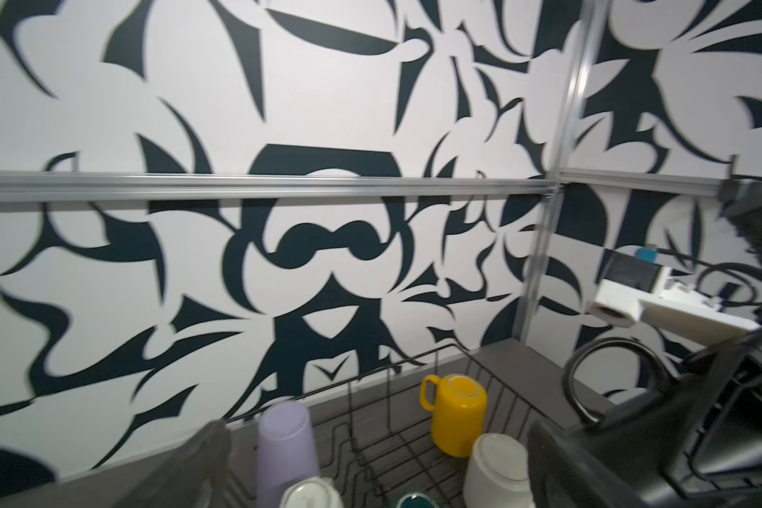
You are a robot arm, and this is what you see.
Viewed upside down, would the white mug at pixel (497, 494) look higher in the photo than the yellow mug at pixel (460, 400)?
yes

Would a leftward sideways sweep of the gripper, in the camera's view, be the direction that could clip the white mug at pixel (497, 494)?
no

